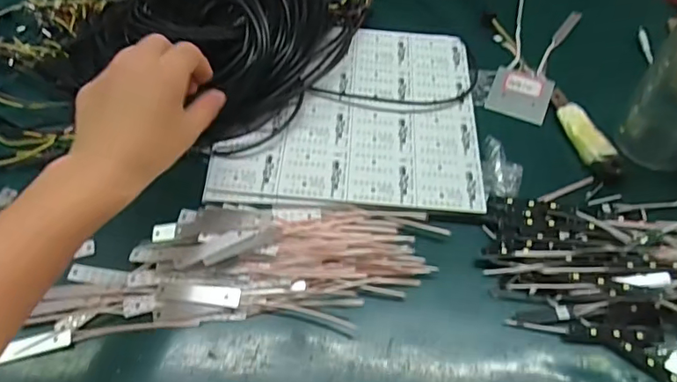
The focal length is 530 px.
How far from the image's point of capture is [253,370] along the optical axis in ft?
1.184

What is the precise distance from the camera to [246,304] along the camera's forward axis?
38.3 centimetres

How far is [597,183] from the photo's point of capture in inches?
18.50

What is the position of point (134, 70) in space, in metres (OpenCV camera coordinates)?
(-0.134, -0.078, 0.348)

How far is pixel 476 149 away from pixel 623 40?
257 mm

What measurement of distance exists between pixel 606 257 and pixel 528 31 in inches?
11.70

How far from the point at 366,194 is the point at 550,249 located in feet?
0.490

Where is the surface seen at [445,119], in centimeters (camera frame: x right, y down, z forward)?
(9.9, -6.6, 49.3)

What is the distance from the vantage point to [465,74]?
533mm

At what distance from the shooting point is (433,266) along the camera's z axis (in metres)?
0.404

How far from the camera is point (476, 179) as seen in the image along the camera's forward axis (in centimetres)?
45.1

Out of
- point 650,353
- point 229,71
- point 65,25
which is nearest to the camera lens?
point 650,353

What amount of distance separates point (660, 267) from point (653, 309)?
31 mm

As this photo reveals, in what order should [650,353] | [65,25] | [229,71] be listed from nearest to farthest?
[650,353] < [229,71] < [65,25]

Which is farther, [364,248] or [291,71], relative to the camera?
[291,71]

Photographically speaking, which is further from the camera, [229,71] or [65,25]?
[65,25]

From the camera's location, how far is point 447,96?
1.678 ft

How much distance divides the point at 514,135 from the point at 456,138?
72 millimetres

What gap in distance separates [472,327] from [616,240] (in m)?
0.133

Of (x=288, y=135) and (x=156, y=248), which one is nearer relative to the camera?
(x=156, y=248)

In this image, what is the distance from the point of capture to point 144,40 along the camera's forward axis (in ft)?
1.222

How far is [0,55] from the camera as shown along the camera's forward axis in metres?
0.516

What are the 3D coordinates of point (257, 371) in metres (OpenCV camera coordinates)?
(-0.055, 0.123, 0.361)
